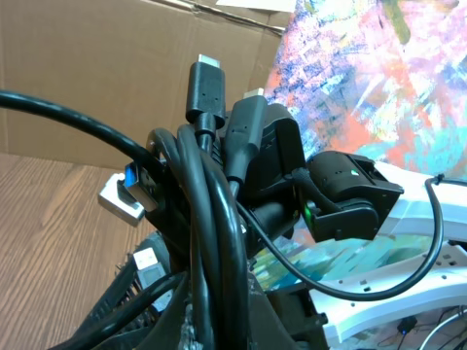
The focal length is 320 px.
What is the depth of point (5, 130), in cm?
75.0
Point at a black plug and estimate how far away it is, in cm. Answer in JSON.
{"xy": [243, 132], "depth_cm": 22.9}
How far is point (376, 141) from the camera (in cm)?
96.3
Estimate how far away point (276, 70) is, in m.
0.798
